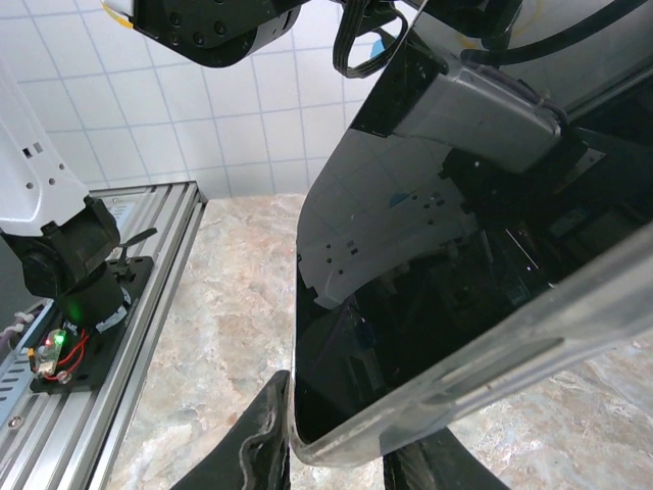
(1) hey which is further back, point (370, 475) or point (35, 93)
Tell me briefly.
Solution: Probably point (35, 93).
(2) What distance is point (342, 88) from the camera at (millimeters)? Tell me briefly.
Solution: About 629 millimeters.
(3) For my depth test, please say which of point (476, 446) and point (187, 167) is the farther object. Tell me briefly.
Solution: That would be point (187, 167).
